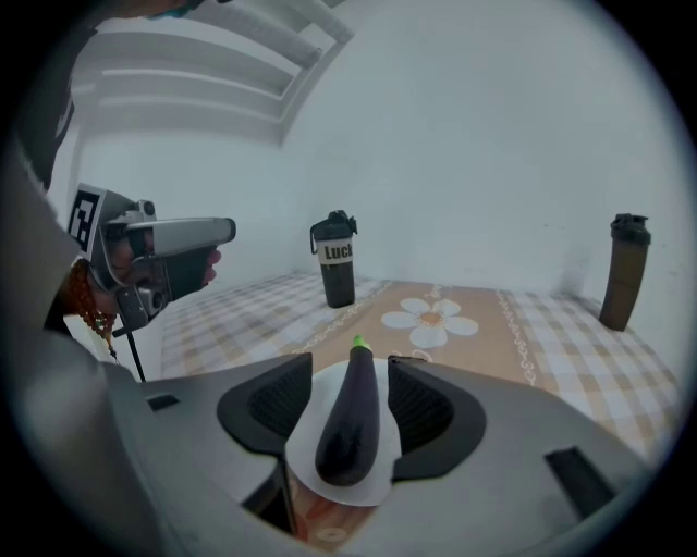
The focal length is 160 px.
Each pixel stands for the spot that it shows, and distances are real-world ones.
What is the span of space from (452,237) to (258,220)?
80.0 cm

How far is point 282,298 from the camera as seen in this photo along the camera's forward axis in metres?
0.48

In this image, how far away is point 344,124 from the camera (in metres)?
0.50

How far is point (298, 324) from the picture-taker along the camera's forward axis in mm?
330

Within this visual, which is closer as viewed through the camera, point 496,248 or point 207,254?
point 207,254

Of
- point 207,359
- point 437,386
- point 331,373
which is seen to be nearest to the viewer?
point 437,386

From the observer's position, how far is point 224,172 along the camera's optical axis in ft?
1.80

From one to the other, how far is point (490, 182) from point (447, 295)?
0.33m

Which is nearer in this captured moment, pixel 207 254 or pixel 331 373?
pixel 207 254

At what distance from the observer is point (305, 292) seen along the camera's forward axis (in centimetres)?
51.9

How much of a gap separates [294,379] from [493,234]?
1.728ft

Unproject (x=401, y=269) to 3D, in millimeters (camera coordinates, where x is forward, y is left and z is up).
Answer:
(532, -172, 25)

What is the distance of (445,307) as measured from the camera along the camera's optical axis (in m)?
0.33

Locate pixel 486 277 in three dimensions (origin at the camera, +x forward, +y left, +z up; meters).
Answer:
(0.386, -0.386, -0.003)

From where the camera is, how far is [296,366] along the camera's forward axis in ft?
0.27

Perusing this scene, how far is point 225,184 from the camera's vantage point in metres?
0.56

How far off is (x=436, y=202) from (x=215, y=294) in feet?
2.87
